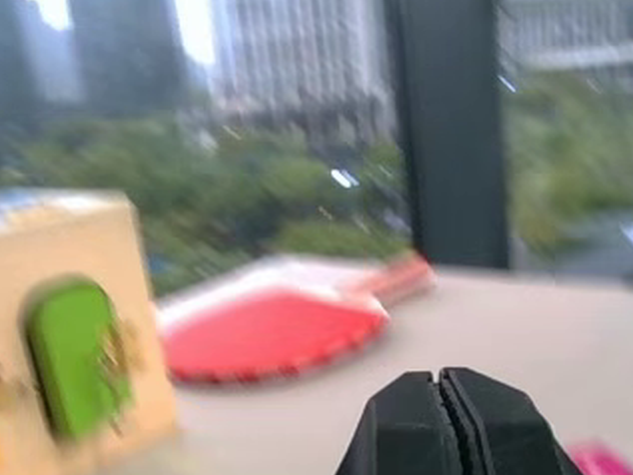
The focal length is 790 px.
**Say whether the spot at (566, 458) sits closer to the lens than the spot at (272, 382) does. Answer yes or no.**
yes

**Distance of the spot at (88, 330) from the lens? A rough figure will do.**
The spot at (88, 330) sits about 0.33 meters away.

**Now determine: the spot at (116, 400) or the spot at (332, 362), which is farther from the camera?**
The spot at (332, 362) is further away.

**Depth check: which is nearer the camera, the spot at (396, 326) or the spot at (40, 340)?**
The spot at (40, 340) is nearer the lens.

